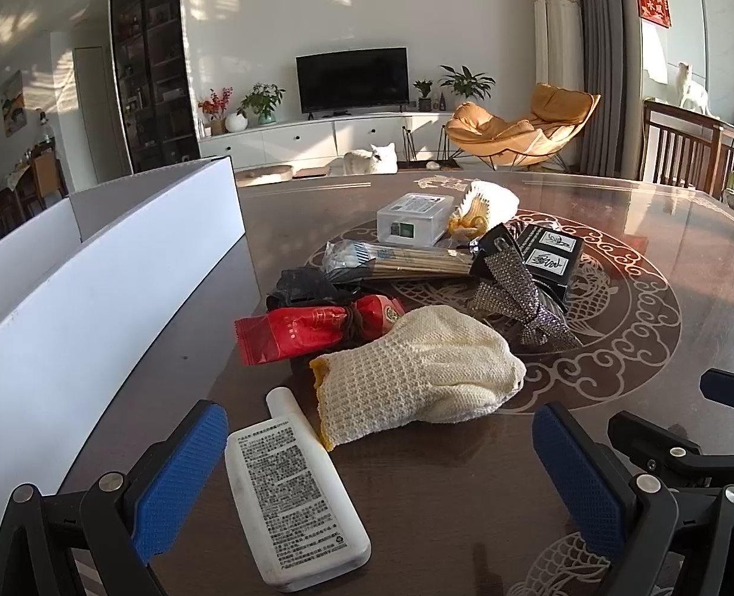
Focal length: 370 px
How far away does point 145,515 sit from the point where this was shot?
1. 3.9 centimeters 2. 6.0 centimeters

2. 6.0 centimeters

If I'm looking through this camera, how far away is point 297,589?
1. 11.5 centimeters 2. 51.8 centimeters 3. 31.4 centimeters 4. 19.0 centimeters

1. 11.5 centimeters

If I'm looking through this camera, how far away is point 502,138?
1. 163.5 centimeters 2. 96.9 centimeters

1. 163.5 centimeters

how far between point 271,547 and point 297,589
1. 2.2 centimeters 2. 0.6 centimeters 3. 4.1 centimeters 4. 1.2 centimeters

1. 2.2 centimeters

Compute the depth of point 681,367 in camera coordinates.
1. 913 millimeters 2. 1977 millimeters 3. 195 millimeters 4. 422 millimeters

3. 195 millimeters

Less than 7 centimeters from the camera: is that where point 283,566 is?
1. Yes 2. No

2. No

